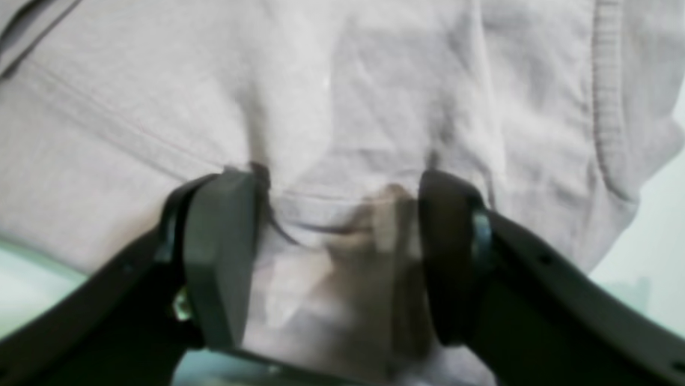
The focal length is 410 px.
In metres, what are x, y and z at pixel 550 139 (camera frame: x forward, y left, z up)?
(0.122, -0.060, 0.016)

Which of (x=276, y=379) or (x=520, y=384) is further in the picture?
(x=276, y=379)

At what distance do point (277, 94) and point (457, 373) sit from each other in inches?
3.54

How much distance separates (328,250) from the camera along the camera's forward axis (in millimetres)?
110

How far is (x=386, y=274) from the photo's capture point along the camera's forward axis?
10.9 centimetres

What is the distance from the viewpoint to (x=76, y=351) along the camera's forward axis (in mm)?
57

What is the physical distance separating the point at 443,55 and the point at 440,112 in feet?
0.054

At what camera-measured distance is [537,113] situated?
0.122 m

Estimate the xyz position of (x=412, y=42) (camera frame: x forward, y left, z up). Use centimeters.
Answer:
(11.8, -2.0, 4.2)

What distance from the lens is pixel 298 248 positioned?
0.359 feet

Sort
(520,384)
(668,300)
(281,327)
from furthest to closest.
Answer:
(668,300)
(281,327)
(520,384)

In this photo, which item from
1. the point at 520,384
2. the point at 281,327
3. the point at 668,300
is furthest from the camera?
the point at 668,300

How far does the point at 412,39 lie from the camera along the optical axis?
11.8 cm

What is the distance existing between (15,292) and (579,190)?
161 millimetres

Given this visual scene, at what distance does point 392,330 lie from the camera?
4.23 inches

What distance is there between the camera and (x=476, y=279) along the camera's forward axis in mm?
82

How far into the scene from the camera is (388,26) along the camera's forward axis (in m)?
0.118

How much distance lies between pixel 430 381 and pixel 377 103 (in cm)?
7.7

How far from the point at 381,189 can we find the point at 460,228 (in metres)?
0.031

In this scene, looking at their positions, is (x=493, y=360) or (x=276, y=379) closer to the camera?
(x=493, y=360)

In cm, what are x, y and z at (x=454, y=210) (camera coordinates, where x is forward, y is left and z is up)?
(8.9, -2.4, -0.4)

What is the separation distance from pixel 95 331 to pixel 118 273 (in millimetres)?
14
